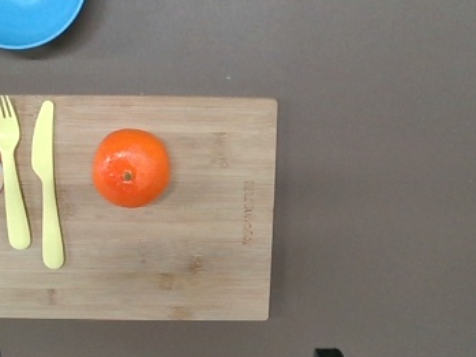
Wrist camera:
Input: After turning the printed photo 180 degrees, which side of the orange near x=131, y=161 is the yellow knife near x=44, y=131 on, left or right?
Output: right
Input: If the orange near x=131, y=161 slid sideways at a constant speed, which way, left or right, would get it out of the photo sooner?
Output: left
Input: If the photo were rotated 180 degrees, which side would the pale yellow fork near x=4, y=120 end up on, right or left?
Output: right
